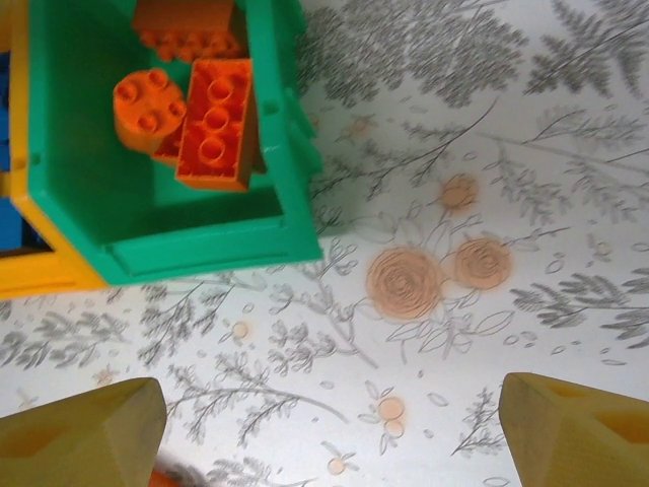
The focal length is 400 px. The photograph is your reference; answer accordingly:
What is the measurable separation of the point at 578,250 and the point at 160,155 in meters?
0.22

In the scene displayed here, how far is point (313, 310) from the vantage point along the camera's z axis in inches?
8.67

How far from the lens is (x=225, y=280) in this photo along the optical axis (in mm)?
234

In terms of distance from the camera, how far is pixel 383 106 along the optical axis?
225mm

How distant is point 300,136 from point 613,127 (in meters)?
0.16

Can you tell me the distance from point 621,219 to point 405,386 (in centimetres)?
13.4

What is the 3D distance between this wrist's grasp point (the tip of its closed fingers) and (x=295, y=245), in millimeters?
102

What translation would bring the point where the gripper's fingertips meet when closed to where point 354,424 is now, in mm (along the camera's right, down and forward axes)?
(13, 60, 115)

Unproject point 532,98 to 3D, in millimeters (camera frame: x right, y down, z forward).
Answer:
(108, -76, 207)

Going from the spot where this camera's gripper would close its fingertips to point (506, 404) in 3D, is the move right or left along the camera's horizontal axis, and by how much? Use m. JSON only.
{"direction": "right", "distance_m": 0.041}

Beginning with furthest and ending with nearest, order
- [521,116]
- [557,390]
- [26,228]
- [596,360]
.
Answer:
1. [26,228]
2. [521,116]
3. [596,360]
4. [557,390]

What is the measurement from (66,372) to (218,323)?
11.2 centimetres

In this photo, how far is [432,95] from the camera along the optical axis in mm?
219

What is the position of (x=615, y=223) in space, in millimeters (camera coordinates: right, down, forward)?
(140, -10, 191)

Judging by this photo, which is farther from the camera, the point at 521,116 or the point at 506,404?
the point at 521,116

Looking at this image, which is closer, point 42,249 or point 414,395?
point 414,395

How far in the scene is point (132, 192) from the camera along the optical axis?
0.23 m

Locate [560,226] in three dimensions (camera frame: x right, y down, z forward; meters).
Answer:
(0.117, -0.008, 0.197)

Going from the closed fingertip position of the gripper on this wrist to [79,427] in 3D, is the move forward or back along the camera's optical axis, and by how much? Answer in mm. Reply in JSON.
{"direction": "back", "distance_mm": 25}

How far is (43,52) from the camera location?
18.3cm

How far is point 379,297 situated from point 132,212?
14.7cm

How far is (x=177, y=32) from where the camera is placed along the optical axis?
0.23 meters

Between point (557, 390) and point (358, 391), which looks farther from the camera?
point (358, 391)

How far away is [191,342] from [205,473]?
74mm

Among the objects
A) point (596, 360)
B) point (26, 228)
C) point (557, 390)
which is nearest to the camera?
point (557, 390)

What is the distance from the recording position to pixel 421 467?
19.8cm

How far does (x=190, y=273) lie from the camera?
0.671 ft
